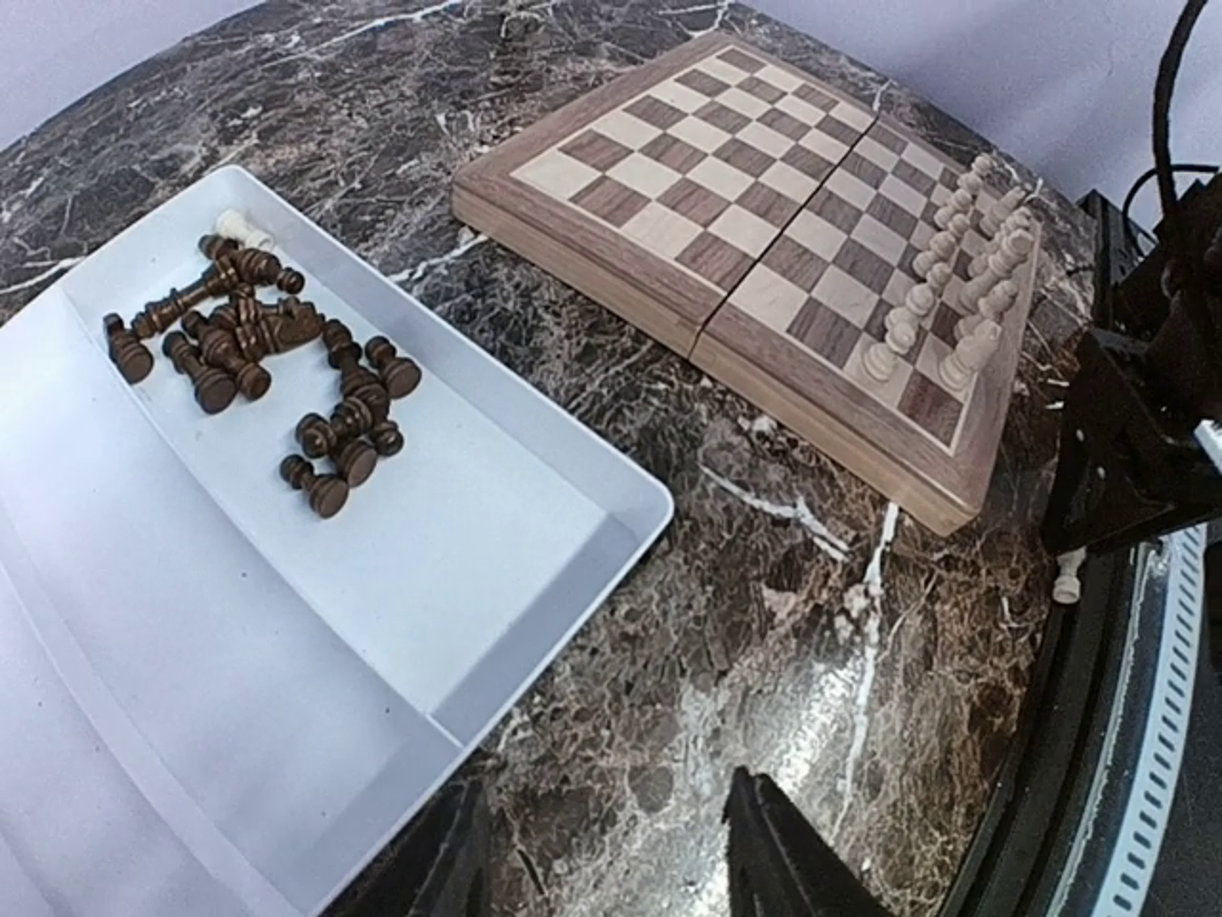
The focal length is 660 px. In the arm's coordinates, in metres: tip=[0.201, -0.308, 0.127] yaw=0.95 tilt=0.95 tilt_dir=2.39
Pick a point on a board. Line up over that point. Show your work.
Board: pixel (715, 195)
Spot straight below the gripper: (544, 806)
Error right in the image ≈ 0.075 m
Error up in the image ≈ 0.271 m
Image right, in the arm's axes = (cos(yaw), sin(yaw)) = (cos(0.95), sin(0.95)) = (0.582, 0.813)
Image up, in the arm's axes = (-sin(yaw), cos(yaw)) = (-0.813, 0.582)
Move = error right × image right + error up × image up = 0.075 × (0.582, 0.813) + 0.271 × (-0.813, 0.582) = (-0.177, 0.219) m
Goal = tip + move = (0.201, -0.308) + (-0.177, 0.219) = (0.024, -0.089) m
Distance to move = √((-0.177)² + 0.219²) = 0.282 m
Lined up before the move (within 0.02 m)? 0.282 ≥ 0.02, so no
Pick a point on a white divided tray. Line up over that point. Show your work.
White divided tray: pixel (243, 679)
Spot straight below the gripper: (544, 806)
Error right in the image ≈ -0.104 m
Error up in the image ≈ 0.034 m
Image right, in the arm's axes = (cos(yaw), sin(yaw)) = (cos(0.95), sin(0.95)) = (0.582, 0.813)
Image up, in the arm's axes = (-sin(yaw), cos(yaw)) = (-0.813, 0.582)
Move = error right × image right + error up × image up = -0.104 × (0.582, 0.813) + 0.034 × (-0.813, 0.582) = (-0.088, -0.065) m
Goal = tip + move = (0.201, -0.308) + (-0.088, -0.065) = (0.113, -0.373) m
Distance to move = √((-0.088)² + (-0.065)²) = 0.109 m
Lined up before the move (within 0.02 m)? 0.109 ≥ 0.02, so no
